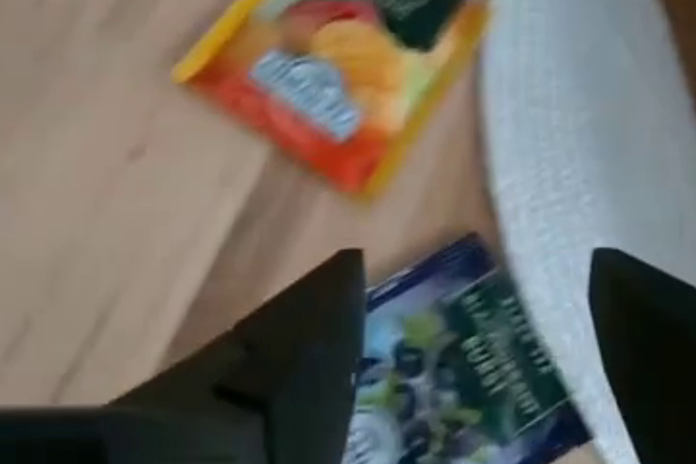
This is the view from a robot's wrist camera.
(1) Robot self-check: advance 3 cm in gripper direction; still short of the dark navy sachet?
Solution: Yep
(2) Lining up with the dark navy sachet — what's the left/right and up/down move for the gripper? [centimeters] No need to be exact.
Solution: The alignment correction needed for the dark navy sachet in the end effector's frame is 1 cm to the left and 6 cm down.
